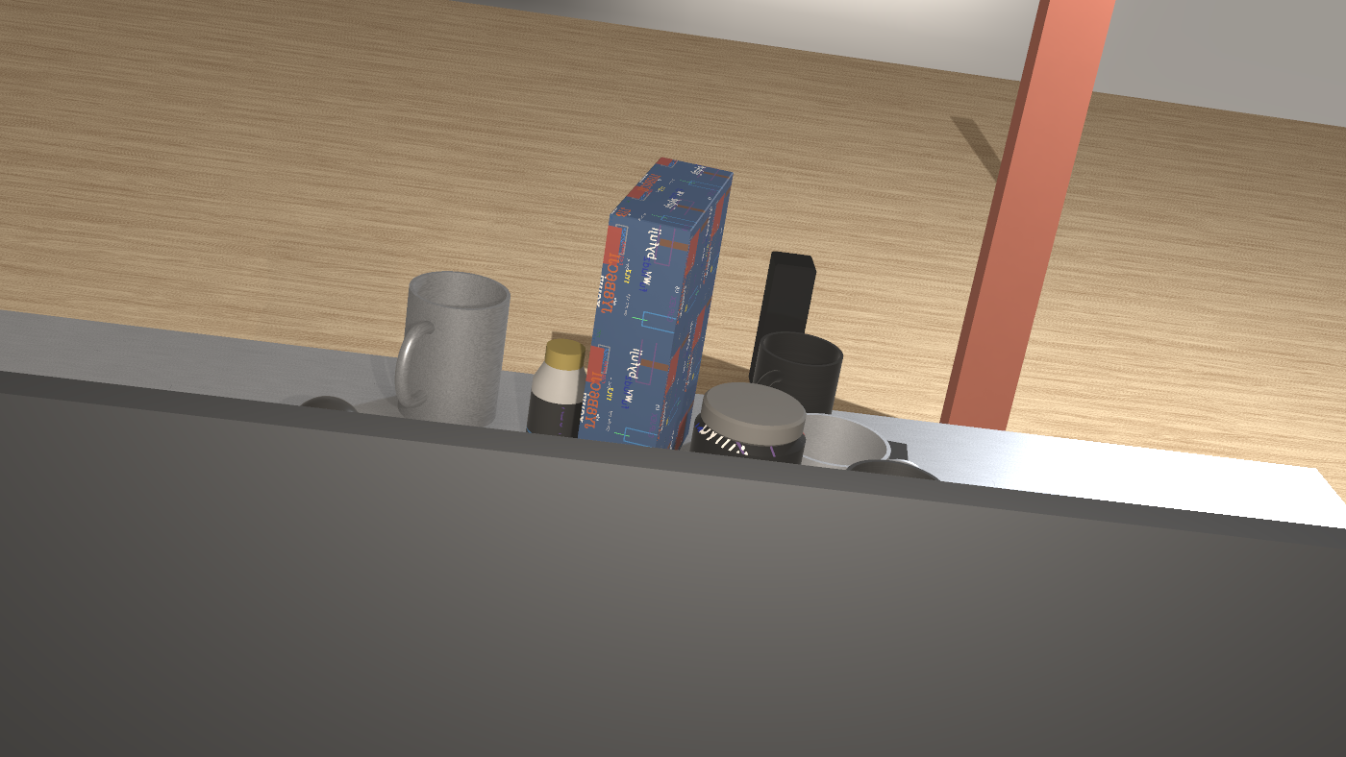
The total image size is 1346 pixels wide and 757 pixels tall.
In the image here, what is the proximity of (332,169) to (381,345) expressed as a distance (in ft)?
3.163

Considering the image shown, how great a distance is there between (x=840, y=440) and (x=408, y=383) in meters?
0.332

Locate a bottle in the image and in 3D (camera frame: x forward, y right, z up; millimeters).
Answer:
(558, 390), at (1310, -87, -9)

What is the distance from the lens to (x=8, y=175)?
3.580 m

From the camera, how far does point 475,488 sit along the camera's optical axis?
715 millimetres

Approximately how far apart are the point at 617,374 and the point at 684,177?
166 mm

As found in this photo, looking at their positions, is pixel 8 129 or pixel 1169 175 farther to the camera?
pixel 1169 175

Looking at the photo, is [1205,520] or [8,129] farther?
[8,129]

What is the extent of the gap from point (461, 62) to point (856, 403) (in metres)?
2.217

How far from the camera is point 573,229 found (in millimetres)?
3804

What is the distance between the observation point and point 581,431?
1.272m

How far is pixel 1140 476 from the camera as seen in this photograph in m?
1.489

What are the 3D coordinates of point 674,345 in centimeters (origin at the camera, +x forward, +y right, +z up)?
(124.1, 0.1, 2.4)

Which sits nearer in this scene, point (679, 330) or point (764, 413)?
point (764, 413)

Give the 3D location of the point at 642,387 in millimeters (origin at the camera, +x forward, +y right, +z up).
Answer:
(1248, -22, -7)

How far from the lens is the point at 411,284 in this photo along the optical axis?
135.5 centimetres

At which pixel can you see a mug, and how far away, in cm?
(452, 349), 133.8 cm

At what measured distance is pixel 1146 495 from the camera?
1.455 m

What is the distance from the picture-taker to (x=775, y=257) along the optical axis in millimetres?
3068
